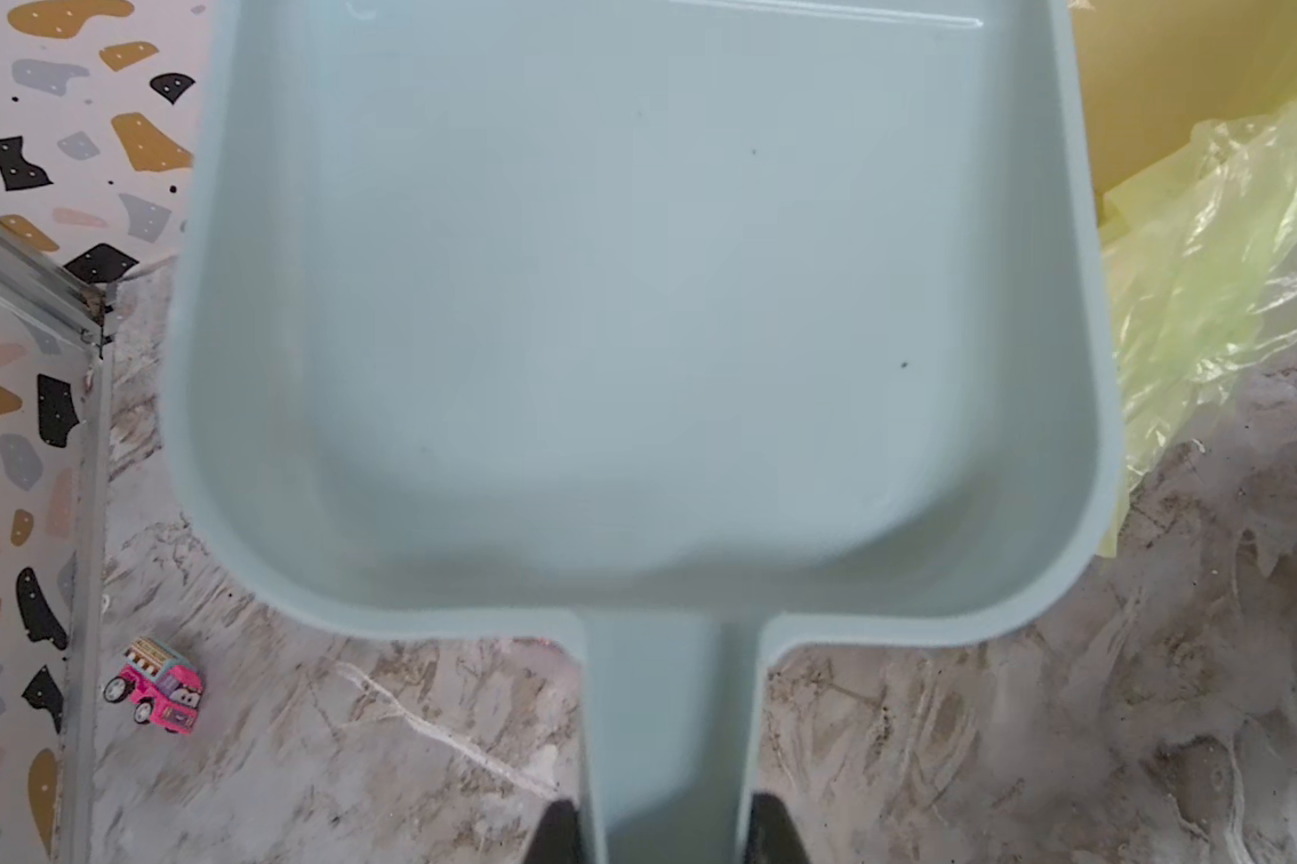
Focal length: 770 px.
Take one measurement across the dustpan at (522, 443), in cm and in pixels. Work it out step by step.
Actual size ≈ 11.5 cm
Endpoints: (163, 395), (1109, 522)
Apparent size = √((1109 − 163)² + (522 − 395)²) = 954 px
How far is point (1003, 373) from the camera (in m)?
0.119
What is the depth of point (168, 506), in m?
0.504
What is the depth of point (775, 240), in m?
0.126
